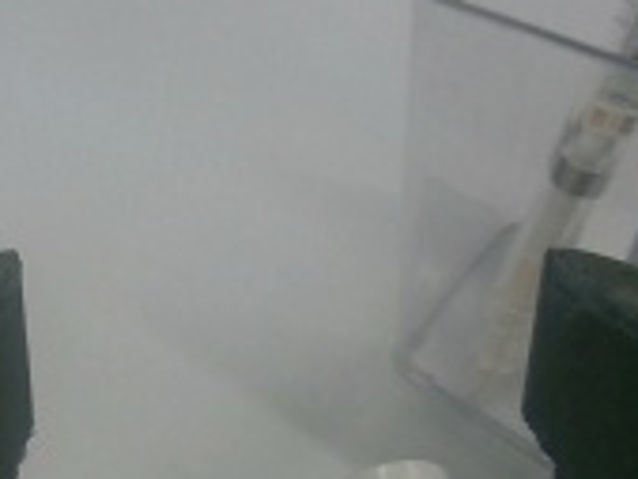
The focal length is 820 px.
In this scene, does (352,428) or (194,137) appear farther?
(194,137)

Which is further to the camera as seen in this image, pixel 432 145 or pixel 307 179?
pixel 307 179

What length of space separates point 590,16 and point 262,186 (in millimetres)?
104

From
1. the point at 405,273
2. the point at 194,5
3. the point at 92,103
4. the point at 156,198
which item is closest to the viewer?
the point at 405,273

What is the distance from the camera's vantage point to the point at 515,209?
0.455 ft

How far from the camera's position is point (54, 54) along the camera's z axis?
0.285m

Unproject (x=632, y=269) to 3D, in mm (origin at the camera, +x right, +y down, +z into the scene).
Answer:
(36, 4, 100)

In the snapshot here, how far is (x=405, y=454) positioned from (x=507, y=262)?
0.058 metres

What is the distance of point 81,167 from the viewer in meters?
0.247

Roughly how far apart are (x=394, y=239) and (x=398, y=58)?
78 mm

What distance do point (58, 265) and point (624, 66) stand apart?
0.161m

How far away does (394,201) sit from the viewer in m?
0.235

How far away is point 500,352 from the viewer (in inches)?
6.72

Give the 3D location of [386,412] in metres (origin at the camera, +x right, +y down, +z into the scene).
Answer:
(0.015, 0.040, 0.191)

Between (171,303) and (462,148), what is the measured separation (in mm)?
102

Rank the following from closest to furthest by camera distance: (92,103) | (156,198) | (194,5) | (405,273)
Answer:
(405,273) → (156,198) → (92,103) → (194,5)

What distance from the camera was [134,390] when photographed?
0.641 ft

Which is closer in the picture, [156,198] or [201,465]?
[201,465]

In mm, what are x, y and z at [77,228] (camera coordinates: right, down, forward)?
(-70, -3, 231)

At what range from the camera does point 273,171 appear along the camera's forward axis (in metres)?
0.244

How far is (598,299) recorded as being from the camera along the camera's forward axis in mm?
91

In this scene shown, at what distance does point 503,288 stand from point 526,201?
24mm

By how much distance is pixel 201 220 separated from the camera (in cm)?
23.2
